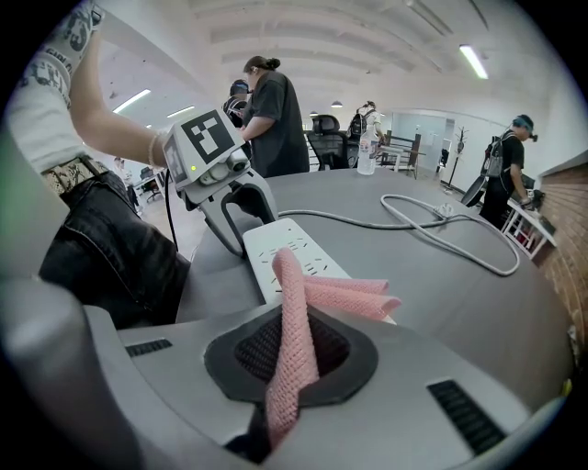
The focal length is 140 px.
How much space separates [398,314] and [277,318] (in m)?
0.134

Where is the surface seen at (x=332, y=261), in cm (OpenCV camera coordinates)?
(4.0, 3.1, 15.0)

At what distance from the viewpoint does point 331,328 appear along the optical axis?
0.063 meters

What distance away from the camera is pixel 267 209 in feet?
0.753

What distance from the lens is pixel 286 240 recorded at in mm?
185

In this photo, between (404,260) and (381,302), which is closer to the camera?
(381,302)

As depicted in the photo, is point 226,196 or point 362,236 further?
point 362,236

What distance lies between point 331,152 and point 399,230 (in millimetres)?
1414

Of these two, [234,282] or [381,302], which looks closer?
[381,302]

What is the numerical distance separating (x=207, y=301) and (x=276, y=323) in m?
0.123

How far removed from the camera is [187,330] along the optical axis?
47mm

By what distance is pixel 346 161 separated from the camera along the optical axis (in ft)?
4.391

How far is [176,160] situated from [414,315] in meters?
0.318

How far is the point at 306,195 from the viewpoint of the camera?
14.82 inches

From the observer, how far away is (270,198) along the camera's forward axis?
0.760 ft

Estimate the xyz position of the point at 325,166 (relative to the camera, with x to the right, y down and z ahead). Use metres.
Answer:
(0.341, -0.772, 1.493)

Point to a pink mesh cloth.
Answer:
(302, 304)

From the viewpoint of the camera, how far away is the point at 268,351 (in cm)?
6.4
